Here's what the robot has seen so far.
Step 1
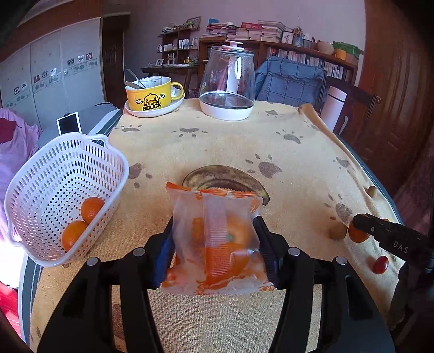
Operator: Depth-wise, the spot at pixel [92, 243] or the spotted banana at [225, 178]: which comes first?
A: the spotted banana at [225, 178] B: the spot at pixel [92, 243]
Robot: B: the spot at pixel [92, 243]
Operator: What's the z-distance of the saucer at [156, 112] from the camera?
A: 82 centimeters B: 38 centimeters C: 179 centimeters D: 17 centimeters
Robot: B: 38 centimeters
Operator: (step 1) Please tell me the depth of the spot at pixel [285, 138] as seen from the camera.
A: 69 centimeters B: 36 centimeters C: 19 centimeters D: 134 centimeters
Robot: B: 36 centimeters
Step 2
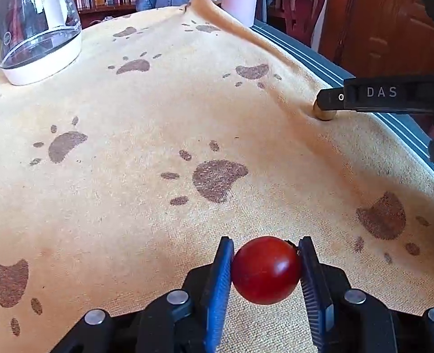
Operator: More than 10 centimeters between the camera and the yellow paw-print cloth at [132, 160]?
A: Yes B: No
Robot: A: Yes
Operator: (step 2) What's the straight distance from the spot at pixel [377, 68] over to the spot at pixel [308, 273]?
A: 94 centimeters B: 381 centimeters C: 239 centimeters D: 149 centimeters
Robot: D: 149 centimeters
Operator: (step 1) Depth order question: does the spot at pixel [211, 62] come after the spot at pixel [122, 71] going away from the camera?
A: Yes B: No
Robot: B: No
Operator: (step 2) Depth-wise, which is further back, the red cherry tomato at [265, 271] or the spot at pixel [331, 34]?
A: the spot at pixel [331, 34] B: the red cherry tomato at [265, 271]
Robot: A: the spot at pixel [331, 34]
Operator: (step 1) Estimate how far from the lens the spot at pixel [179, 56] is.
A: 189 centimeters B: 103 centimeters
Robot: A: 189 centimeters
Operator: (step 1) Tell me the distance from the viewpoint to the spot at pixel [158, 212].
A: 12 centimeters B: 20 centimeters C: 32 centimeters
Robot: B: 20 centimeters
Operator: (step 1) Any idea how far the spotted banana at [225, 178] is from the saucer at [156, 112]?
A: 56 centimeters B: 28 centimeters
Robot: B: 28 centimeters
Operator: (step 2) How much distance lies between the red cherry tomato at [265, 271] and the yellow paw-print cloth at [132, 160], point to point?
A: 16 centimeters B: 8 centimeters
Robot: A: 16 centimeters
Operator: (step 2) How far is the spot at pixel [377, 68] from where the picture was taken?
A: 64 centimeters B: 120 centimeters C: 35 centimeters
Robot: B: 120 centimeters
